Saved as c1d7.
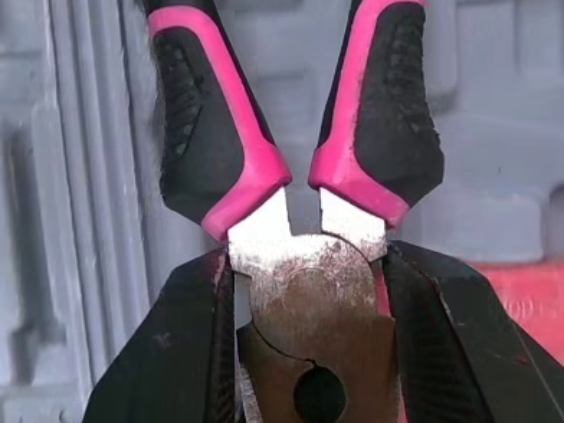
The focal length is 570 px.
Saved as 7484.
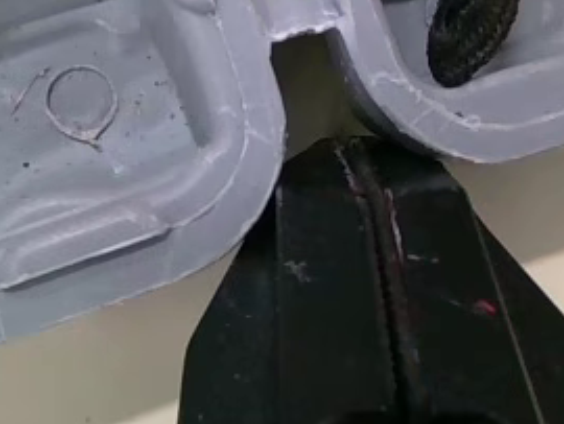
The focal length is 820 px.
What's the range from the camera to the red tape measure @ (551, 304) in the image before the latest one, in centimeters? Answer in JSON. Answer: {"estimate_cm": 12.6}
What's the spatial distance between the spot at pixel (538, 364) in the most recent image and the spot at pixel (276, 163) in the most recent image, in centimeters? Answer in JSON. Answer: {"estimate_cm": 2.8}
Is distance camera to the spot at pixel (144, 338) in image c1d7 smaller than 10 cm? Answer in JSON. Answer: {"estimate": true}
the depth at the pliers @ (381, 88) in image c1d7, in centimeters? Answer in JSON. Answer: {"estimate_cm": 9.4}
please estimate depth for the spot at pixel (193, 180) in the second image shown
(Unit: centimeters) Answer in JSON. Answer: {"estimate_cm": 7.6}
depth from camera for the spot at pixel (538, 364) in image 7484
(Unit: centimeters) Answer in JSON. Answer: {"estimate_cm": 6.3}
